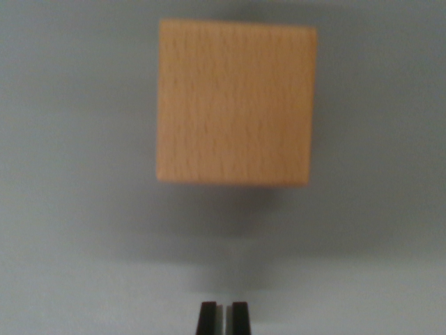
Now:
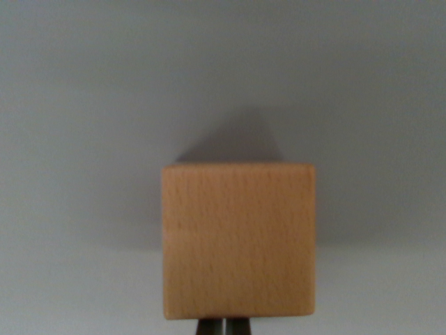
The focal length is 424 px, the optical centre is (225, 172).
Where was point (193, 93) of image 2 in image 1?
out of view
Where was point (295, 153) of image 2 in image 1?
out of view
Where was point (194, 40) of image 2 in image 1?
out of view
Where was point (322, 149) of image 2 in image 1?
out of view
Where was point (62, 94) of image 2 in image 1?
out of view
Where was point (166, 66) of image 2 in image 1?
out of view
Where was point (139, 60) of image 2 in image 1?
out of view
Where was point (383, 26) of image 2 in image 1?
out of view
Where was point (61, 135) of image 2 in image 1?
out of view
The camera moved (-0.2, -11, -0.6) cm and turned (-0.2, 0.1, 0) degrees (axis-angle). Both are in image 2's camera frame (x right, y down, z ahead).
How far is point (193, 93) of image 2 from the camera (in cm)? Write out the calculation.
Match in image 1: out of view, so can't triangulate
Depth ~ 15.5 cm
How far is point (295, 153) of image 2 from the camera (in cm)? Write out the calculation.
Match in image 1: out of view, so can't triangulate
Depth ~ 15.9 cm
